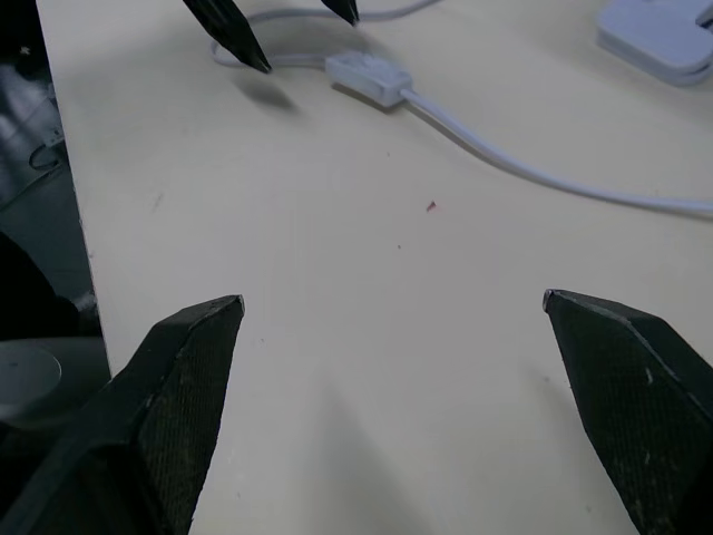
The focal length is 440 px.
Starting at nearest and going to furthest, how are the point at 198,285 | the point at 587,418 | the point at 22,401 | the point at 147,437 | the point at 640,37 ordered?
the point at 147,437 < the point at 587,418 < the point at 198,285 < the point at 640,37 < the point at 22,401

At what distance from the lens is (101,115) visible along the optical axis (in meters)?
0.30

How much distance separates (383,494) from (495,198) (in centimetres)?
14.4

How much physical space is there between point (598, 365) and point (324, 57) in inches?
11.20

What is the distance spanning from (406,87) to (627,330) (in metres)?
0.23

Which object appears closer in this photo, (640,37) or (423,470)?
(423,470)

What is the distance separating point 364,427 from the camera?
6.20 inches

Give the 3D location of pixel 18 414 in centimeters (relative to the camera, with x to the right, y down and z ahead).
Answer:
(-26.7, 11.8, 34.9)

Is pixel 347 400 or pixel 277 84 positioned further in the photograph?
pixel 277 84

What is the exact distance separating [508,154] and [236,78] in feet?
0.63

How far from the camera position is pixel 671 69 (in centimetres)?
25.2

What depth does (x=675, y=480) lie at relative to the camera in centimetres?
6.2

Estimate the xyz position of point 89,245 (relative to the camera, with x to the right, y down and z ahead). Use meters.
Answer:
(-0.142, -0.012, 0.237)

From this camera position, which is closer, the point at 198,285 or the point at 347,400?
the point at 347,400

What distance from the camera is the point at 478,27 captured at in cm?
31.0

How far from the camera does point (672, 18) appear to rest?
0.857ft

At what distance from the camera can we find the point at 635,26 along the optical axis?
0.881 feet

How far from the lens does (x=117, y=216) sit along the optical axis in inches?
9.68

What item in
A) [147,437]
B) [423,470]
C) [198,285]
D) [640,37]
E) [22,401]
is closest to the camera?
[147,437]

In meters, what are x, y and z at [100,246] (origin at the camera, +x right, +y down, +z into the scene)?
(-0.135, -0.011, 0.235)

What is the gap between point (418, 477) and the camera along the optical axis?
144mm

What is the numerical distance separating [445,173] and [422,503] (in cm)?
15.7

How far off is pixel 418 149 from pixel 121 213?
0.17 meters
